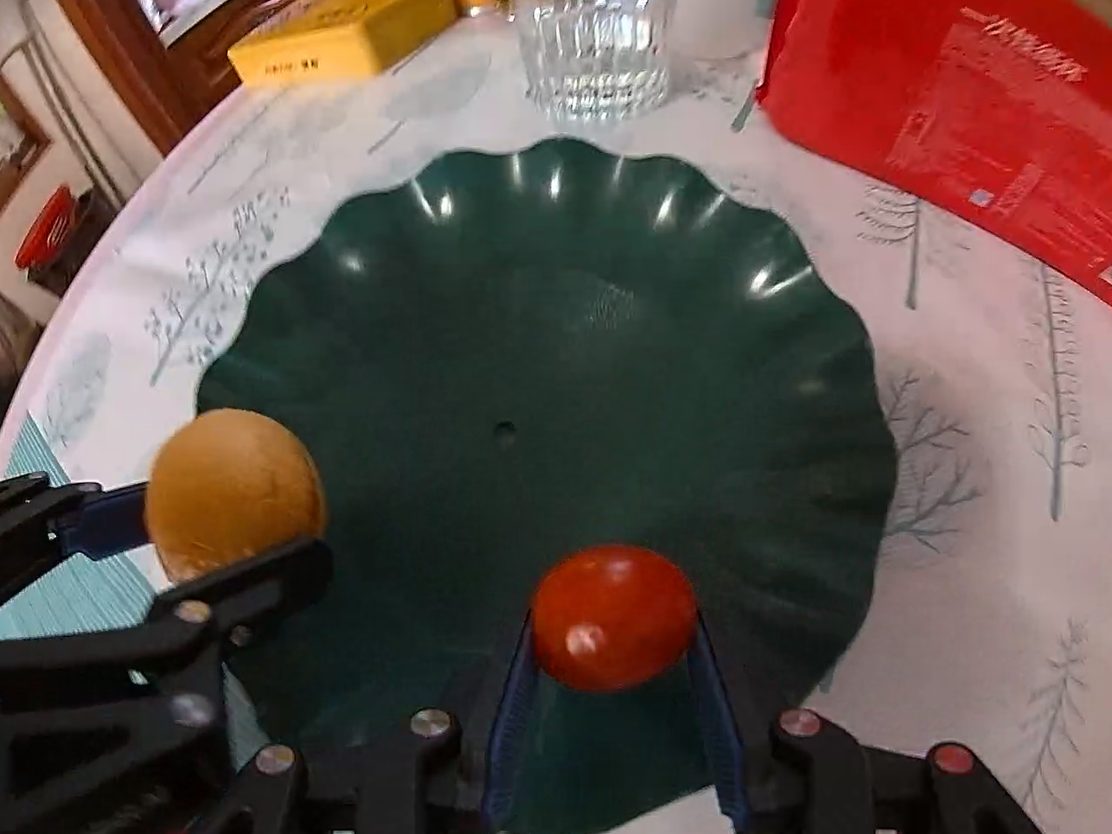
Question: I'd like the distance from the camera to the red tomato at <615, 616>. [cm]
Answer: Roughly 10.0 centimeters from the viewpoint.

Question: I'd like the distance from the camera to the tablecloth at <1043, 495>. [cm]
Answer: Roughly 16.2 centimeters from the viewpoint.

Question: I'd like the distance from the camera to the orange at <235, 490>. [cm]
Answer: Roughly 10.4 centimeters from the viewpoint.

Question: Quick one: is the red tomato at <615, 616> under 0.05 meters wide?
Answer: yes

